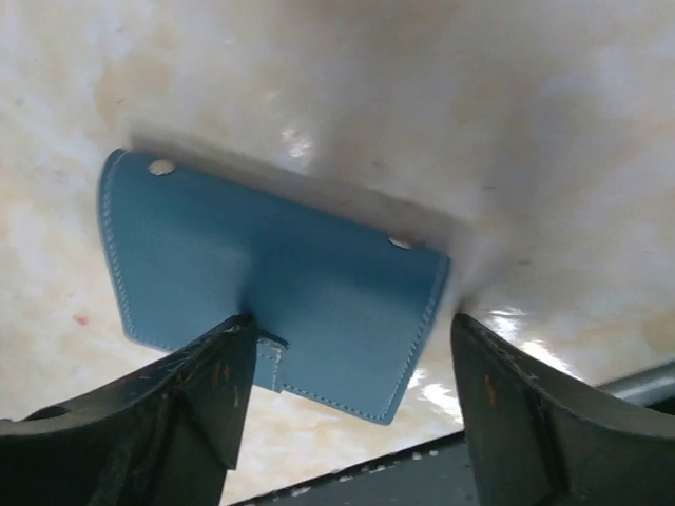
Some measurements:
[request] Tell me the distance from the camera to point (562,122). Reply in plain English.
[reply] The distance from the camera to point (562,122) comes out to 4.0 inches.
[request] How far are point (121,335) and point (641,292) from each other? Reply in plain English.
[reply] Point (641,292) lies at a distance from point (121,335) of about 8.2 inches.
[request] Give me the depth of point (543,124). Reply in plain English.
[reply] From the lens, point (543,124) is about 4.1 inches away.
